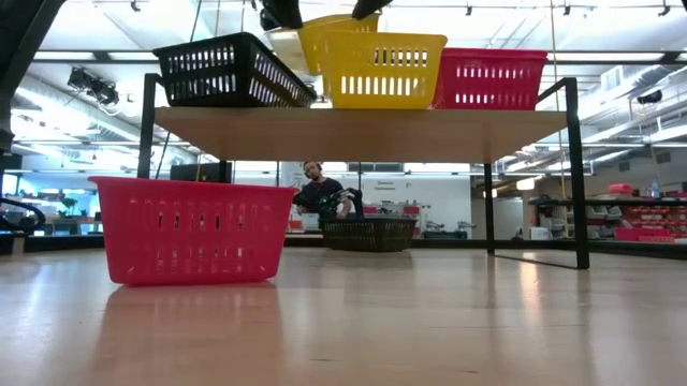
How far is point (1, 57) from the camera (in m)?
0.390
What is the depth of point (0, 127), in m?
0.400
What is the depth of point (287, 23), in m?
0.524
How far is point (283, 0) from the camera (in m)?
0.506
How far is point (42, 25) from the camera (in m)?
0.426
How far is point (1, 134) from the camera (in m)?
0.407
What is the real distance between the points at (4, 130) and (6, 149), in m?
0.026
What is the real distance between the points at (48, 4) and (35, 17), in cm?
2.6
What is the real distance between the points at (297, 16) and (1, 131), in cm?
39.3
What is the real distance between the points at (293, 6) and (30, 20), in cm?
31.5
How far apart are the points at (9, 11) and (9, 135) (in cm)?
14.1
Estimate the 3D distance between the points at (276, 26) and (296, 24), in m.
0.114
